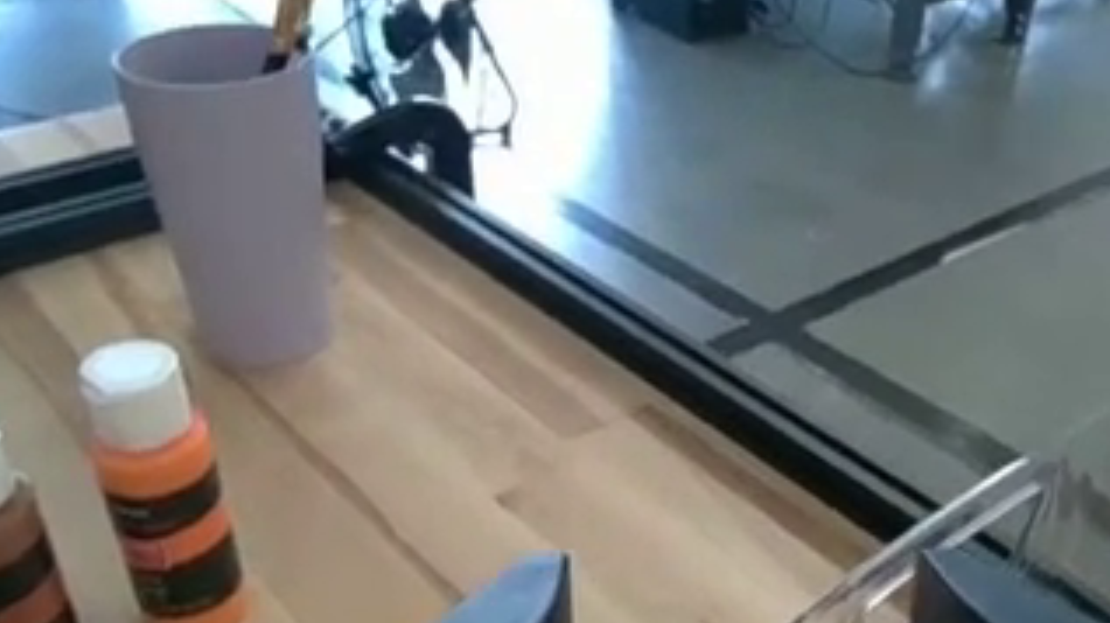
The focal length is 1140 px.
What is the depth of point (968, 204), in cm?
264.2
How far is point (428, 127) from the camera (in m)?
0.662
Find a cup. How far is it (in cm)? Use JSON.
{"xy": [225, 124], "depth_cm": 43.5}
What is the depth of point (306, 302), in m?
0.498
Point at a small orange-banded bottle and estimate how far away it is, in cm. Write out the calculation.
Pixel: (148, 428)
Endpoints: (111, 509), (214, 475)
Size in pixels = √((214 - 111)² + (509 - 475)²) = 108 px
Real size ≈ 3.1 cm
Depth = focal length · real size / size in pixels = 1140 · 3.1 / 108 = 32.7 cm
